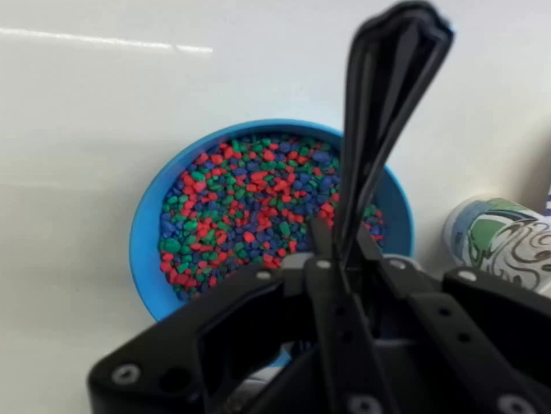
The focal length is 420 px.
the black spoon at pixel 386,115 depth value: 12 cm
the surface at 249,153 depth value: 25 cm
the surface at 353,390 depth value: 7 cm
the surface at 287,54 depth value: 27 cm
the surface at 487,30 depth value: 28 cm
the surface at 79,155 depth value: 28 cm
